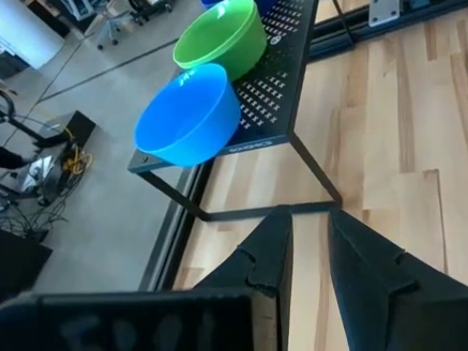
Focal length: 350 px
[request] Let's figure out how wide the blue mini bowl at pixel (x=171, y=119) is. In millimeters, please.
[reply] 99 mm.
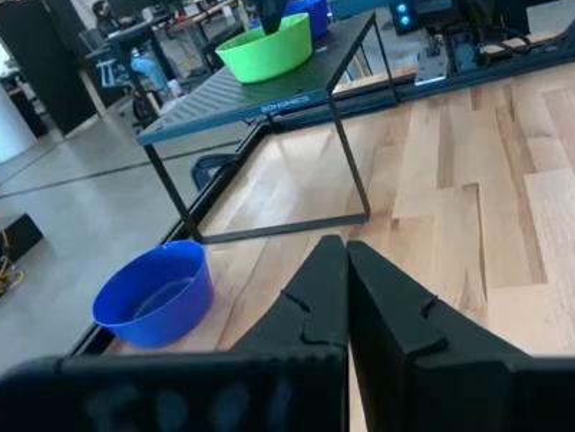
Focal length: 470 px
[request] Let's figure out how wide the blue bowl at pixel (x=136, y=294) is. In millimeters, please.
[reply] 114 mm.
